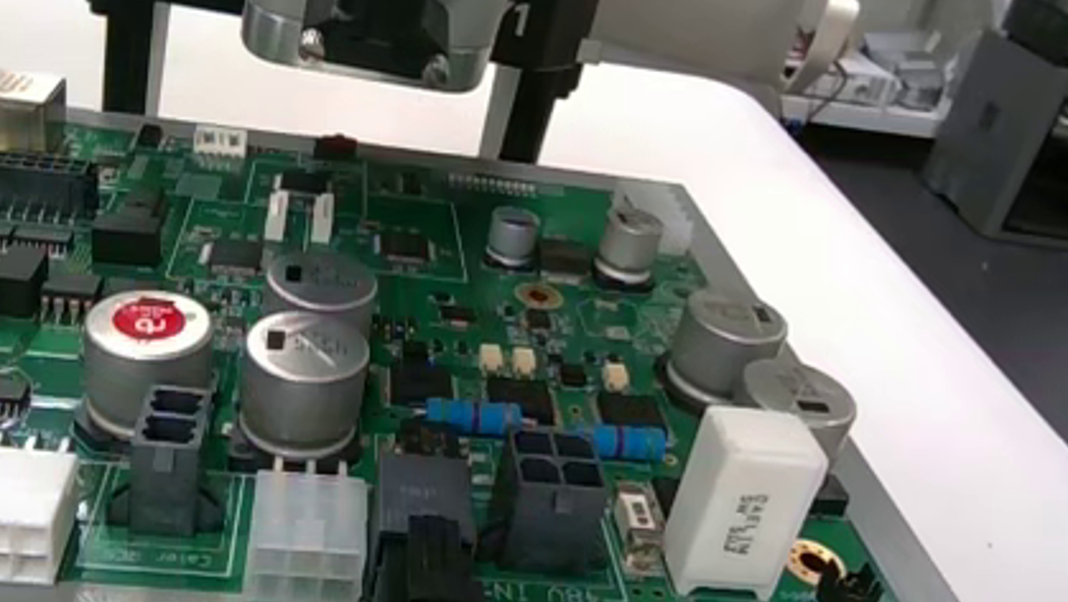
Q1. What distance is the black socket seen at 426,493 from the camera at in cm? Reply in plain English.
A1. The black socket seen at 426,493 sits about 12.8 centimetres away.

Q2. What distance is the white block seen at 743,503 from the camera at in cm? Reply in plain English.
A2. The white block seen at 743,503 sits about 12.7 centimetres away.

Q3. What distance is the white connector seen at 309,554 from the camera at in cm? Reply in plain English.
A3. The white connector seen at 309,554 sits about 12.0 centimetres away.

